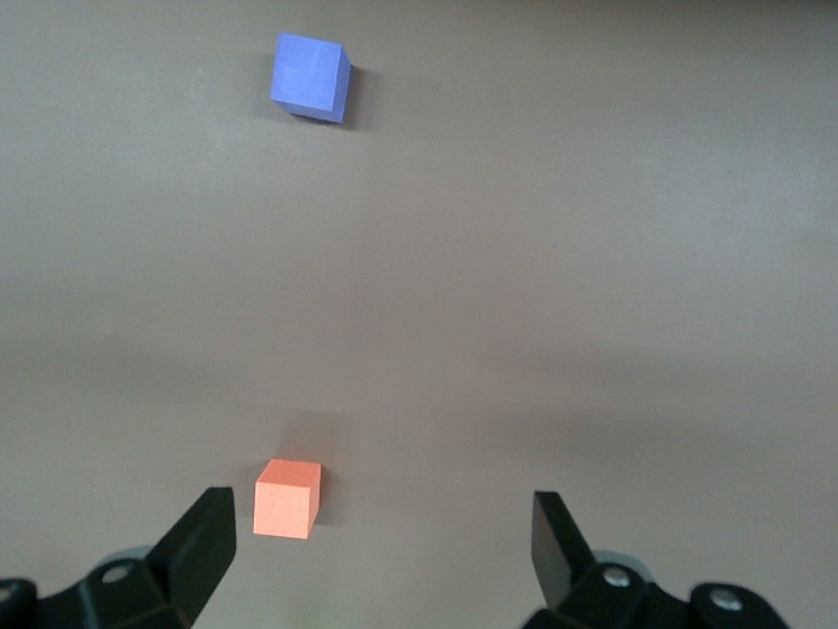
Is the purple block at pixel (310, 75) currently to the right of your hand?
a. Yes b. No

b

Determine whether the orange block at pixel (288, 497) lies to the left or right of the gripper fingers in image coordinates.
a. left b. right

a

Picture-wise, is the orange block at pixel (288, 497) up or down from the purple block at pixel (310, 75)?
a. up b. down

b

